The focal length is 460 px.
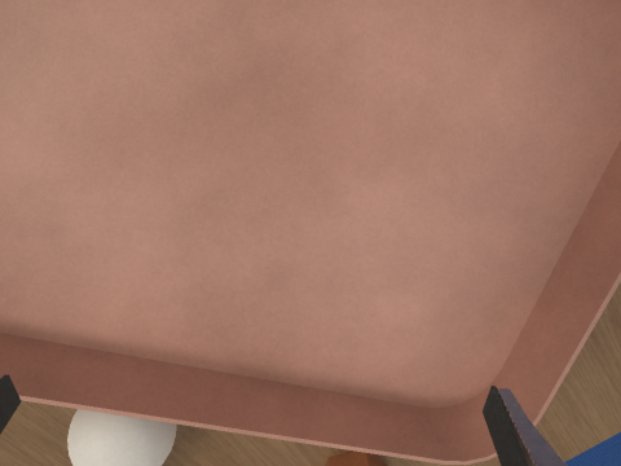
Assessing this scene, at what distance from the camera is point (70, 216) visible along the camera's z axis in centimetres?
20.6

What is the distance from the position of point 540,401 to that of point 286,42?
202 mm

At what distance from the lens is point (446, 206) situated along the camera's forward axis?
21.8 cm

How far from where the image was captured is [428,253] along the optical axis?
226 mm

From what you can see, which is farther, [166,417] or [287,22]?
[166,417]

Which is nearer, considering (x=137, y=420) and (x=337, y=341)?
(x=137, y=420)

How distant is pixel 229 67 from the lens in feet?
0.62

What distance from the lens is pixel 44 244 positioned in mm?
210

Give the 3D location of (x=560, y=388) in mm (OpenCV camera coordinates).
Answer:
(147, 91, 270)

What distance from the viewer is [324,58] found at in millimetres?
189

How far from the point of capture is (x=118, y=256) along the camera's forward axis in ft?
0.70

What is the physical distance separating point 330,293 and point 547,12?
0.15m

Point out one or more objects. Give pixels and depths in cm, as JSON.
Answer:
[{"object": "bulb", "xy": [118, 440], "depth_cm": 20.3}, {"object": "tray", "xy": [289, 202], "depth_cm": 21.1}]

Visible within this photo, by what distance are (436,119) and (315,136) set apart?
0.05 metres

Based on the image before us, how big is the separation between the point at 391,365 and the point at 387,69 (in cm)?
15.1

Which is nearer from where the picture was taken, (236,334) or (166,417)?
(166,417)

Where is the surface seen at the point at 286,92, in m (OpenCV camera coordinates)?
(-0.010, -0.058, 0.193)

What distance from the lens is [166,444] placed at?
8.59 inches
